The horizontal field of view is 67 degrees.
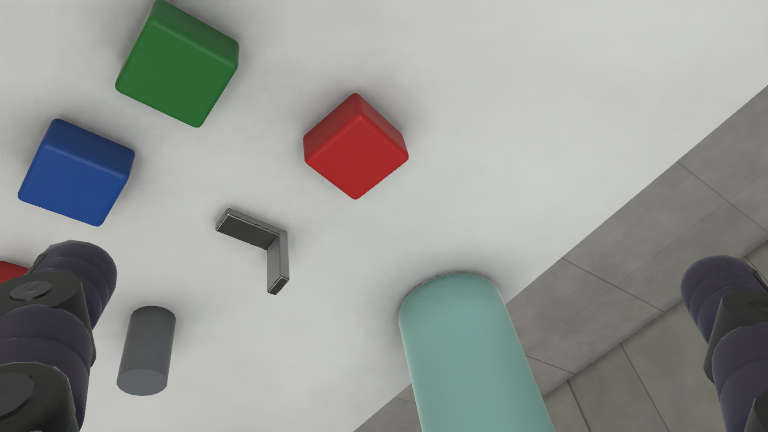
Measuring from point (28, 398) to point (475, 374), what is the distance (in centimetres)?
37.0

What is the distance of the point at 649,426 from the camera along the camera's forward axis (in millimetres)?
2072

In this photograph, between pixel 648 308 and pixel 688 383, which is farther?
pixel 648 308

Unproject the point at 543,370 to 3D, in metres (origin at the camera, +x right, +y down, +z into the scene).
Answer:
(0.648, 0.627, 2.339)

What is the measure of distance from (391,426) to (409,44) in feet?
7.637

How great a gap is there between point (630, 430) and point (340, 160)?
7.076ft

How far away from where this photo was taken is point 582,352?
229.3cm

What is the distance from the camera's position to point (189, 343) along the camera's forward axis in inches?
19.92

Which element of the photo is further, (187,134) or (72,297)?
(187,134)

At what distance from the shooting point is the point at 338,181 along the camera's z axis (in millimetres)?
374

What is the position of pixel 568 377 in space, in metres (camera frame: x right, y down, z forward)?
(0.771, 0.675, 2.408)

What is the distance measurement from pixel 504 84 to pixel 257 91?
0.160 metres

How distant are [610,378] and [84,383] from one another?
2.439 m

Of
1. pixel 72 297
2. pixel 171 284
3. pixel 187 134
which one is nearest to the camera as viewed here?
pixel 72 297

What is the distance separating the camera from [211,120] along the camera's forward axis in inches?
14.32

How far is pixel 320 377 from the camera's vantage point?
57.2 centimetres

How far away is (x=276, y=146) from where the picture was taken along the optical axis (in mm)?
384

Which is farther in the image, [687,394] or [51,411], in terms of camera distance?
[687,394]

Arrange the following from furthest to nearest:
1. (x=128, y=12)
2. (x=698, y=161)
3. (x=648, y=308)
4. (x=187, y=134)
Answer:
(x=648, y=308) → (x=698, y=161) → (x=187, y=134) → (x=128, y=12)

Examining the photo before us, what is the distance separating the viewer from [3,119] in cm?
34.2

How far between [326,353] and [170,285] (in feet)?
0.541

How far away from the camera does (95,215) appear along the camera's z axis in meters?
0.362

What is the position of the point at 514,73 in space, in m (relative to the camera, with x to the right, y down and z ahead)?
(0.085, -0.093, 0.375)
